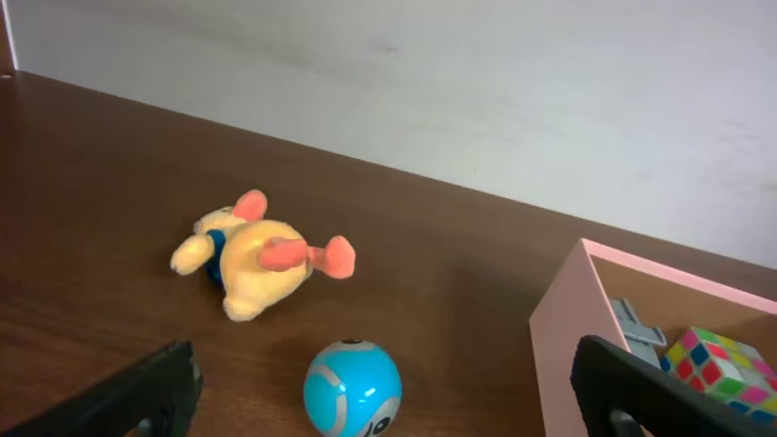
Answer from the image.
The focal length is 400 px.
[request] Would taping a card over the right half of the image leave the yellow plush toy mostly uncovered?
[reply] Yes
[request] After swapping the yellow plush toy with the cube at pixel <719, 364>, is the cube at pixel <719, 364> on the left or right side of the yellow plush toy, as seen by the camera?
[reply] Left
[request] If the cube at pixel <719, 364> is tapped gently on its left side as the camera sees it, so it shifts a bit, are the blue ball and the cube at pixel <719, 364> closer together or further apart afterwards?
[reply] Further apart
